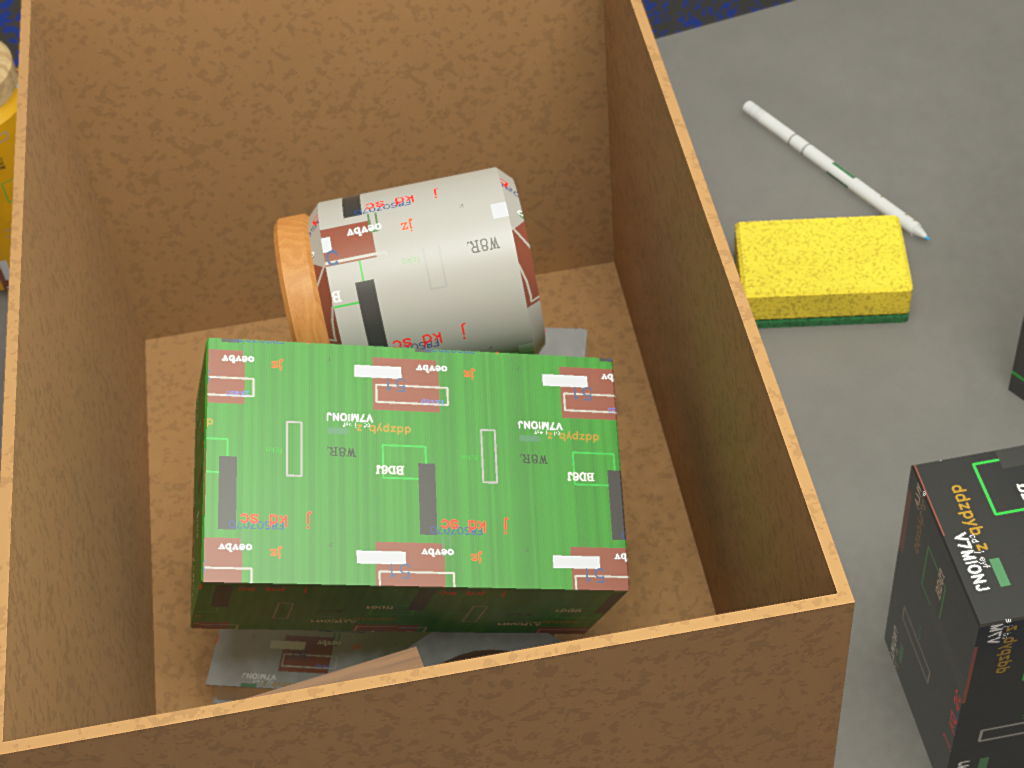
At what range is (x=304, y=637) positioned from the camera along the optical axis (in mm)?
772

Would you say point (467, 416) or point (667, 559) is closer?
point (467, 416)

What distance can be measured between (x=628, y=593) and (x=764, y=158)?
30.7 cm

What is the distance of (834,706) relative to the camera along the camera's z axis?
1.869ft

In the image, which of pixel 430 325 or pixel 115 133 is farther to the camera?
pixel 115 133

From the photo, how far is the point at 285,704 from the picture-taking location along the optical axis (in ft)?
1.696

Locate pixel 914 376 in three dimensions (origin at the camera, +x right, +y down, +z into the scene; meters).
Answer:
(0.200, -0.004, 0.872)

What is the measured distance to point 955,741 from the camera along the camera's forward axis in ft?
2.266

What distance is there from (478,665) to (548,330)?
381mm

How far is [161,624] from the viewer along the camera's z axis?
0.802 metres

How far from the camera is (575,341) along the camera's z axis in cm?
87.8

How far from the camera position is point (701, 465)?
75.3 centimetres

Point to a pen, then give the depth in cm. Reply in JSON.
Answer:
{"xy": [833, 169], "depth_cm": 96.7}

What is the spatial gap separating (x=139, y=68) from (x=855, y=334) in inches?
14.84

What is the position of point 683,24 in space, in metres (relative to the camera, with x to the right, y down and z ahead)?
(0.125, -0.263, 1.281)

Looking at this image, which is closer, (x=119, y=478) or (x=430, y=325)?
(x=430, y=325)

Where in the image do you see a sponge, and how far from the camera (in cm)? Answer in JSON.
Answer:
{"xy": [824, 271], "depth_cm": 88.8}

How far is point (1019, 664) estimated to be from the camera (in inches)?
25.77

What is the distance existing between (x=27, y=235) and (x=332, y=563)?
17.2cm
